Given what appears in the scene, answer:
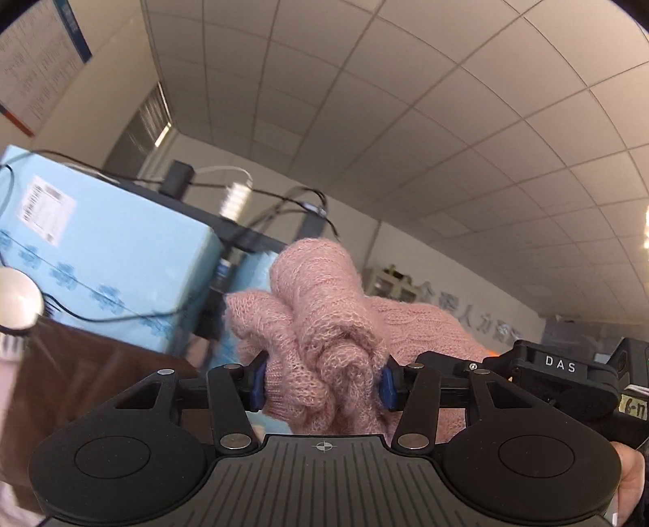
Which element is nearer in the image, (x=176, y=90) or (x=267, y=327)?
(x=267, y=327)

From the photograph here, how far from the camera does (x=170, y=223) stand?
0.339m

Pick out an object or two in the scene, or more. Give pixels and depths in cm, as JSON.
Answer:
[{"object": "folded pink knit sweater", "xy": [325, 324], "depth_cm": 12.1}]

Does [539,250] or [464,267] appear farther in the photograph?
[464,267]

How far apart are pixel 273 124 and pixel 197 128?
4.594ft

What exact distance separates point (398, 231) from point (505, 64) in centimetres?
339.7

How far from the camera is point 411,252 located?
15.132ft

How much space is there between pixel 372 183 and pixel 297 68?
1.792 m

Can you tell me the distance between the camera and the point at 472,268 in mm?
4773

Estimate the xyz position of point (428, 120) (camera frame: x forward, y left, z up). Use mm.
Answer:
(2081, -822, 1269)

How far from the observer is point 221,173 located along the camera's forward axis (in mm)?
3895

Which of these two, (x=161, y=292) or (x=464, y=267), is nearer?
(x=161, y=292)

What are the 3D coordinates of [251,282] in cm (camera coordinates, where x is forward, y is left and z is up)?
(36.3, 9.1, -0.4)

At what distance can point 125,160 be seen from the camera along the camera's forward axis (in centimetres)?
276.6

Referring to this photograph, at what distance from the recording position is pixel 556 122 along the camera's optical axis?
4.602ft

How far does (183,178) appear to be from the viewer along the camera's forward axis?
445mm

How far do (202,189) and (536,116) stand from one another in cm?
392.4

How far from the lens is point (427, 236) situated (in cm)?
437.5
